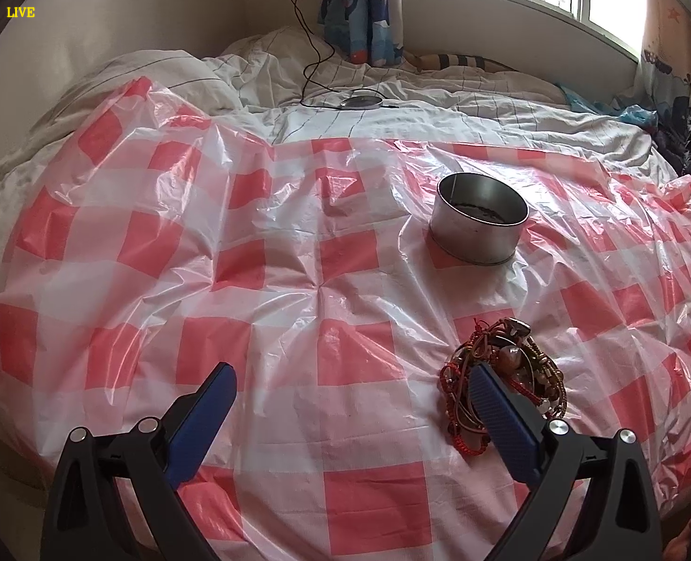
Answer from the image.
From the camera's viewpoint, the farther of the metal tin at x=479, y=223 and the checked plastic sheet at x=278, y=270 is the checked plastic sheet.
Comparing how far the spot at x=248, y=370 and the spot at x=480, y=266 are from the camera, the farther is the spot at x=480, y=266.
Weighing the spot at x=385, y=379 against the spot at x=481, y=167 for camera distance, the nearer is the spot at x=385, y=379.
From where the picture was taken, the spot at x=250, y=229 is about 282 mm away.
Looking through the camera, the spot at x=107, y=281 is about 169 mm away.
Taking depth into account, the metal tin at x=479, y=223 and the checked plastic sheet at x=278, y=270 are 187 mm apart.
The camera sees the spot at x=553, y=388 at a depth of 148 mm.
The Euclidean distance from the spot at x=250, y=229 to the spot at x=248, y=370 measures 153 mm.
